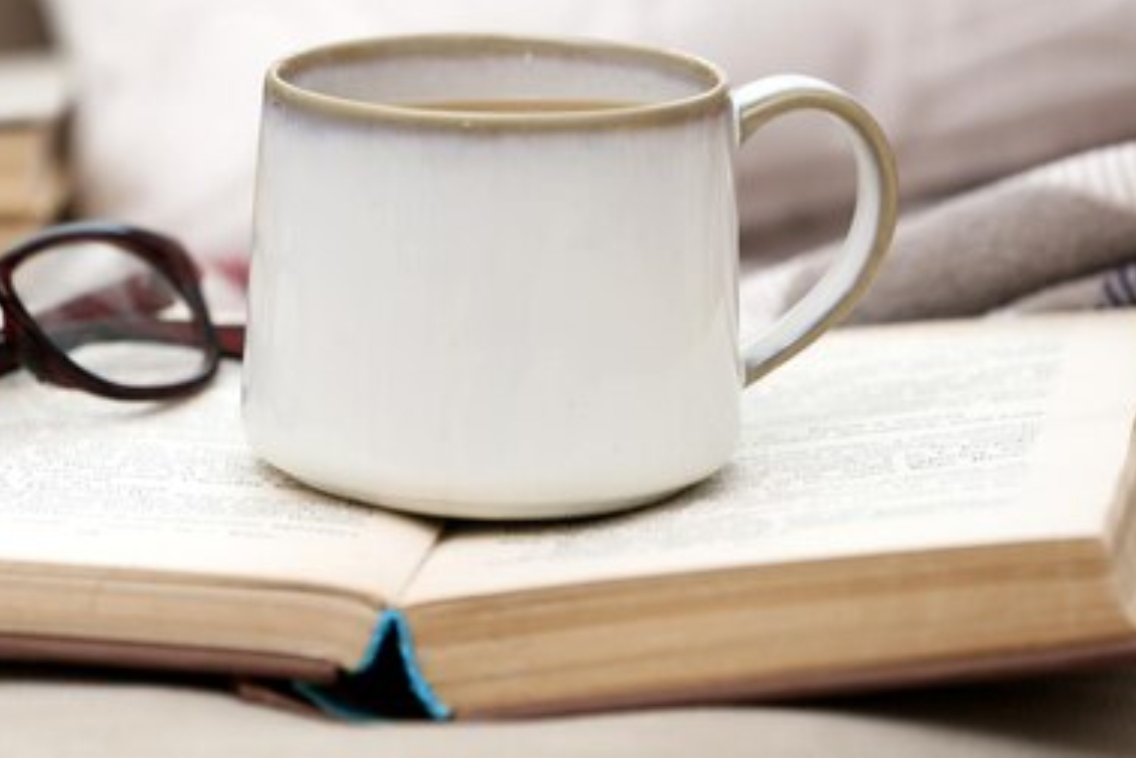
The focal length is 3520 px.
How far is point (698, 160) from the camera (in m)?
0.660
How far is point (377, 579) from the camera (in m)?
0.631
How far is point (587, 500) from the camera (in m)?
0.655
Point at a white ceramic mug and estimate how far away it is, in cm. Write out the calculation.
Pixel: (515, 272)
Edge pixels: (250, 314), (894, 206)
Apparent size = √((894 - 250)² + (314 - 206)²) = 653 px
Physical size ≈ 12.1 cm
Depth = focal length · physical size / apparent size = 3520 · 12.1 / 653 = 65.2 cm
